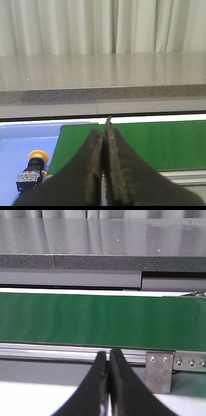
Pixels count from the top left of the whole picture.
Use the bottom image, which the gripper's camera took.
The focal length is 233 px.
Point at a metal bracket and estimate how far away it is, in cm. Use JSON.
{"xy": [159, 369], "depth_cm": 29.2}
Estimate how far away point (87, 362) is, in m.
0.326
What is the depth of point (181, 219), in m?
1.004
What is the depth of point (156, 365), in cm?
29.0
